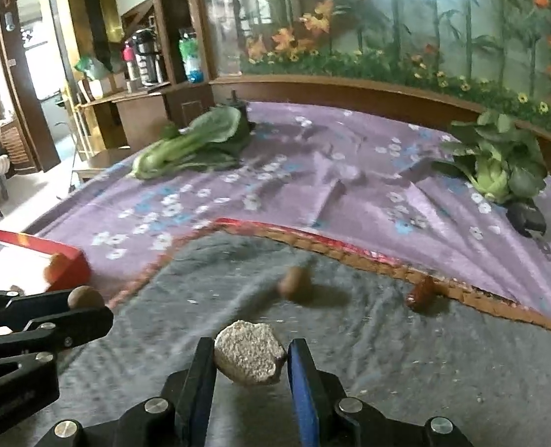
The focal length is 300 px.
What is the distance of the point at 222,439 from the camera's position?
0.453 feet

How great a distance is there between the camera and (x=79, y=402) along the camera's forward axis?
149mm

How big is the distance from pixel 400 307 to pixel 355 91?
46.41 inches

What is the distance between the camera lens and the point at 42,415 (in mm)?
136

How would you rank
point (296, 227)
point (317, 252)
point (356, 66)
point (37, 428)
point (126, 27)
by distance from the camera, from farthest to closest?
point (126, 27) → point (356, 66) → point (296, 227) → point (317, 252) → point (37, 428)

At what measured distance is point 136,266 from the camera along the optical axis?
27.7 centimetres

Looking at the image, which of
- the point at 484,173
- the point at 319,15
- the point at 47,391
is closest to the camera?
the point at 47,391

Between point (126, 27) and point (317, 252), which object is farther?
point (126, 27)

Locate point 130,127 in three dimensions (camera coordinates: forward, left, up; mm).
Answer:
(1619, 843, 609)

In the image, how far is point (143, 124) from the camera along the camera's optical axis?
1.569m

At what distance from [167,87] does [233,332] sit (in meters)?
1.664

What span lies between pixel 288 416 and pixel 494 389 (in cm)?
14.9

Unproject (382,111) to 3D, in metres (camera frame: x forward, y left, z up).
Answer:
(1.173, -0.453, 0.483)

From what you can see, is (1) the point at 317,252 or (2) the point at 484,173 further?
(2) the point at 484,173

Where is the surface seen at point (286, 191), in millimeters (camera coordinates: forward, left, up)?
(372, -14, 39)

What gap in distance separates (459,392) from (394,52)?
52.39 inches

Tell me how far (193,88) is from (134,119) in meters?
0.424

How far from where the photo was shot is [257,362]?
0.104 metres

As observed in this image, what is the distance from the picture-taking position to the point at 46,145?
2.895m

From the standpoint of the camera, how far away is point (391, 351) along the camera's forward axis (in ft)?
0.607

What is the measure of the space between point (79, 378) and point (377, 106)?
131.0 centimetres

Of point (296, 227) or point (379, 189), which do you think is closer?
point (296, 227)

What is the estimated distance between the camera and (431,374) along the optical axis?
16.7 cm
